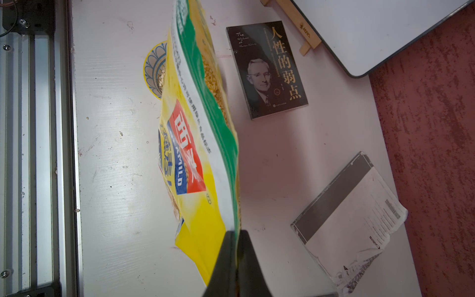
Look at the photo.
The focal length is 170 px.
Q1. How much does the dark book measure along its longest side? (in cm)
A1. 20.7

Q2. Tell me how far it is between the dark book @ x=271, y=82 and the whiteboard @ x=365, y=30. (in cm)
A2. 20.4

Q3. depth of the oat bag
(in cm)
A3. 9.6

